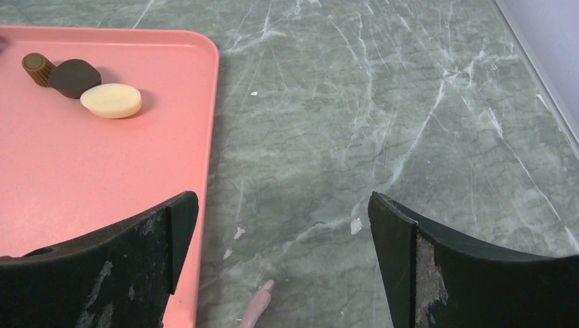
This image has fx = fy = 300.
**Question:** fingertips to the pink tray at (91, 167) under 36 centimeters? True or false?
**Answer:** True.

